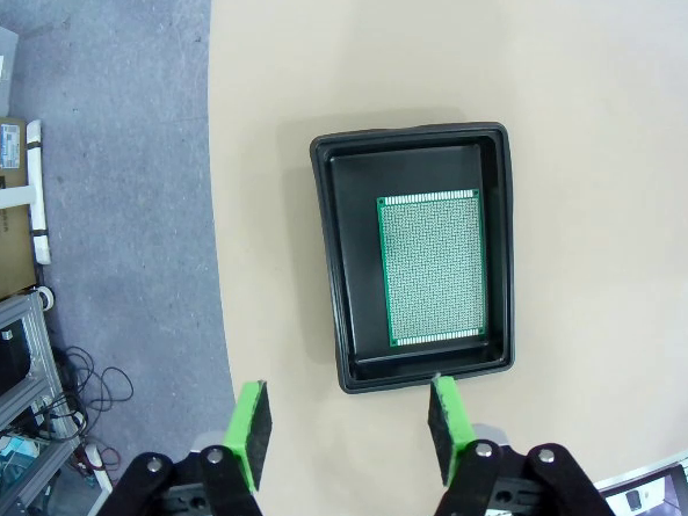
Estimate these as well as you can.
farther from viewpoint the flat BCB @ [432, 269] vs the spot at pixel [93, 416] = spot at pixel [93, 416]
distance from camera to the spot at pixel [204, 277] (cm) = 121.5
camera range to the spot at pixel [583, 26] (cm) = 28.0
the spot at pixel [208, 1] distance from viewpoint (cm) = 103.6
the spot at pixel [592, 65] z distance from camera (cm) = 28.8
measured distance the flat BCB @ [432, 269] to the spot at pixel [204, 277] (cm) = 102.2
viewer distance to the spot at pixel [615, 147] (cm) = 30.2
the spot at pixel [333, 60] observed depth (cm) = 28.7
